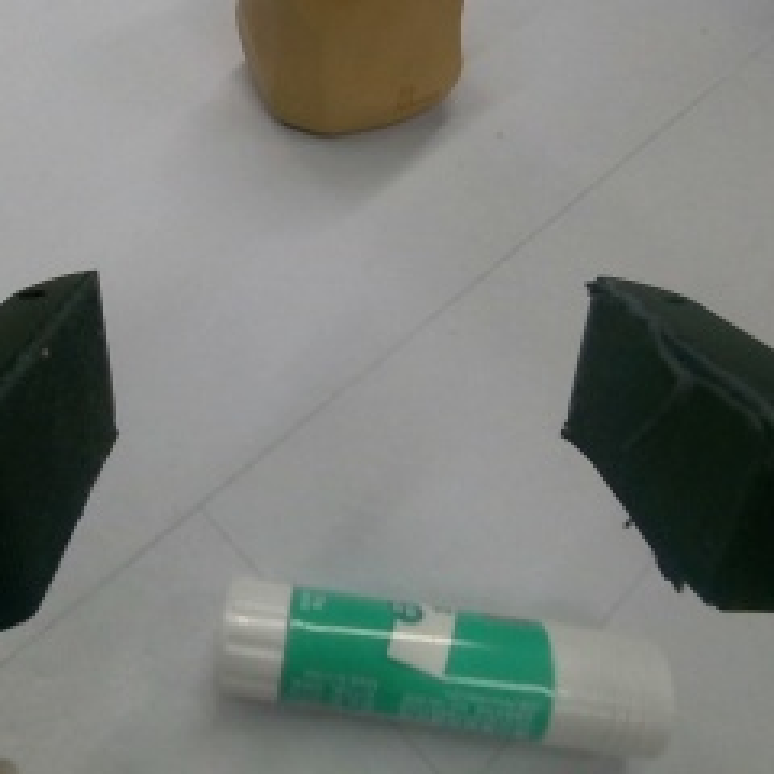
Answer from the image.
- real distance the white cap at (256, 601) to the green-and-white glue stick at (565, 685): 6.9 cm
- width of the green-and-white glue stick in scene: 2.4 cm
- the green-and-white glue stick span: 9.8 cm
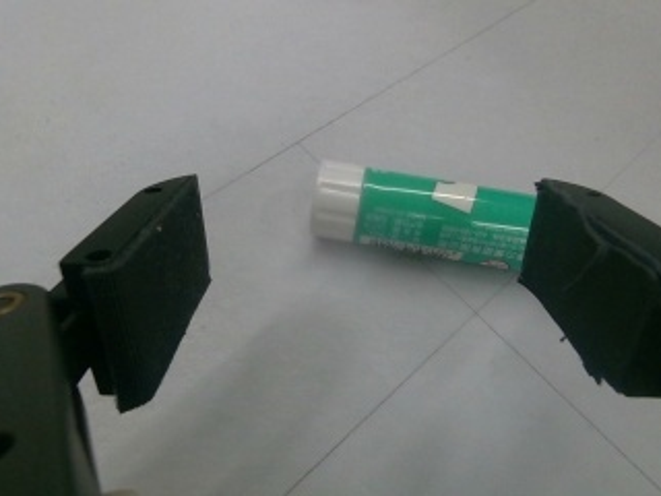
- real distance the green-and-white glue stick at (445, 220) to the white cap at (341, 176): 3.5 cm
